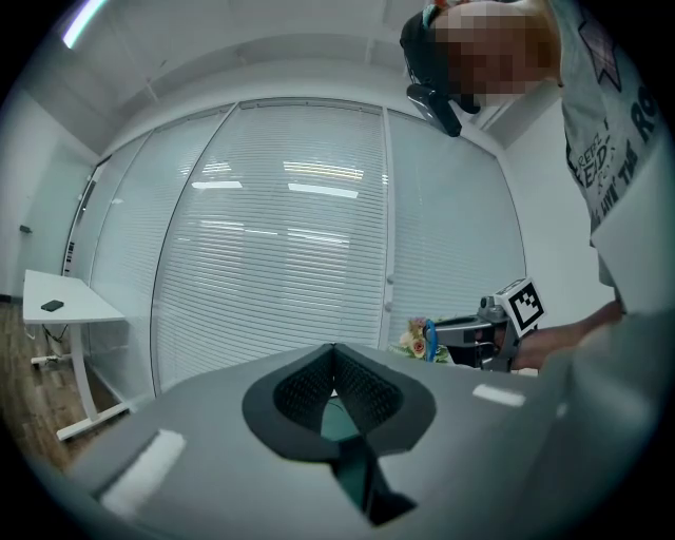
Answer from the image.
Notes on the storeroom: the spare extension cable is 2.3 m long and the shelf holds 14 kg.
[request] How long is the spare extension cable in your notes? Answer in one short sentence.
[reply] The spare extension cable is 2.3 m long.
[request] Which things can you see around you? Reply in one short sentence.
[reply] I can see a person with a headset, a hand-held gripper with a square black-and-white marker, some flowers, a desk with a small dark object on it, and glass panels with blinds.
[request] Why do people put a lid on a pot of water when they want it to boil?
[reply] To keep the heat in
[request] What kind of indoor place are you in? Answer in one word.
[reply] Office
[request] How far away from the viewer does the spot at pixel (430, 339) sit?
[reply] Around 22.3 centimetres.
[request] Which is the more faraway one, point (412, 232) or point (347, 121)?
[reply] Point (347, 121).
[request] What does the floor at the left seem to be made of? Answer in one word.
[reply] Wood
